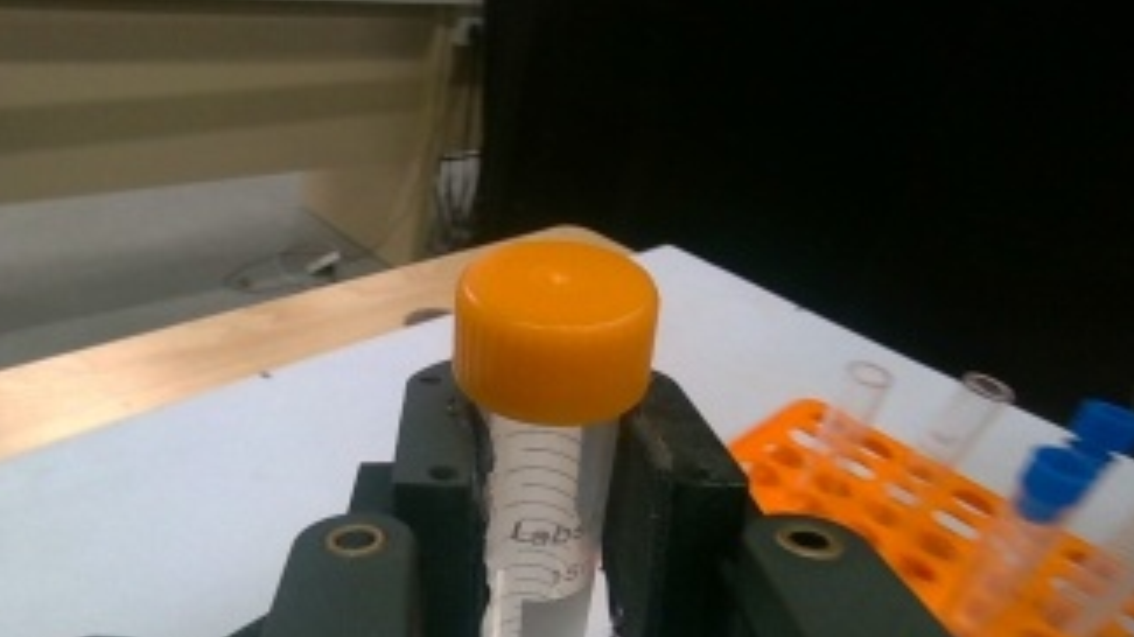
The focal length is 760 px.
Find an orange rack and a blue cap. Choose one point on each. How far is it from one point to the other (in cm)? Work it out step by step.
Orange rack: pixel (925, 537), depth: about 30.7 cm
Blue cap: pixel (1058, 474), depth: about 21.3 cm
Difference in the image plane: about 3.9 cm
Depth difference = 30.7 - 21.3 = 9.4 cm
Total distance = sqrt(difference in the image plane^2 + depth difference^2) = sqrt(3.9^2 + 9.4^2) = 10.2 cm
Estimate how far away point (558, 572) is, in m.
0.095
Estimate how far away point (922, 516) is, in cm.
31.5
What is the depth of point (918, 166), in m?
1.037
